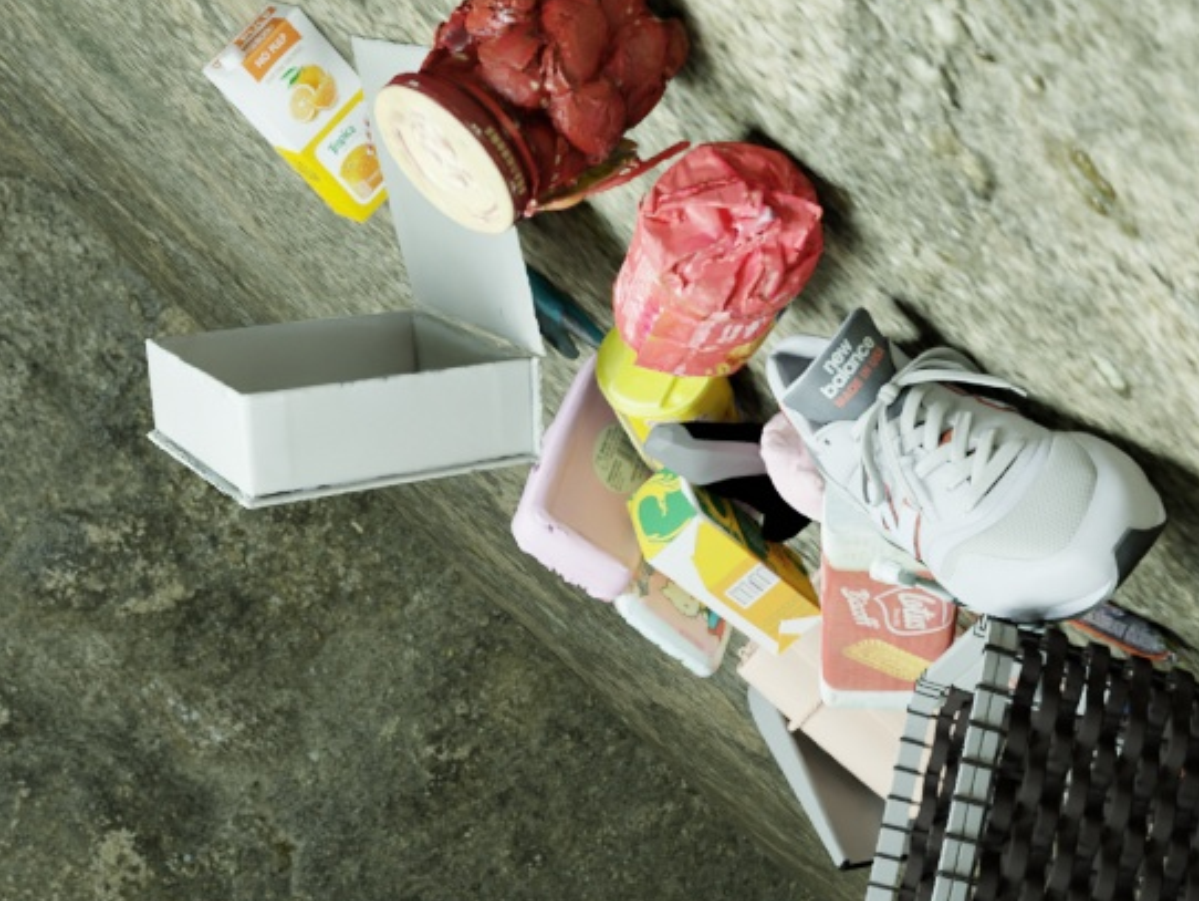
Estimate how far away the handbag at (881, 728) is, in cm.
125.6
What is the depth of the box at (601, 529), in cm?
122.3
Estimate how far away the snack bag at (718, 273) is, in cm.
89.8
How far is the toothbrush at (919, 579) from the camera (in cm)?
101.5
